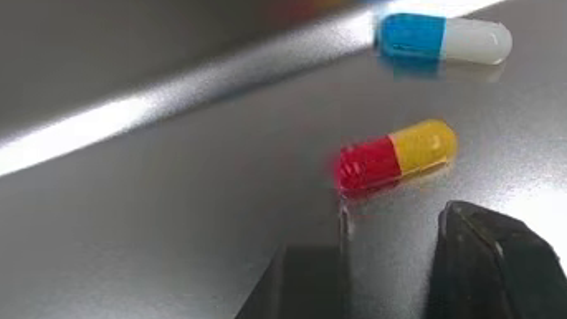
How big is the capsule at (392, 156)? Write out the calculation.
Real span: about 2.1 cm
Edge pixels: (334, 176), (455, 136)
Span in pixels = sqrt((455 - 334)^2 + (176 - 136)^2) = 127 px
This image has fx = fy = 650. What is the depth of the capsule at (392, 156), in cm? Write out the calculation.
Distance from the camera = focal length * real span / span in pixels = 650 * 2.1 / 127 = 10.7 cm
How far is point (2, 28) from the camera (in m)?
0.097
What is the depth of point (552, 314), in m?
0.067
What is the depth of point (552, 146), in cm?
10.8
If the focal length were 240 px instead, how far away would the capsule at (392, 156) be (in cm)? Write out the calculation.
Distance from the camera = focal length * real span / span in pixels = 240 * 2.1 / 127 = 4.0 cm
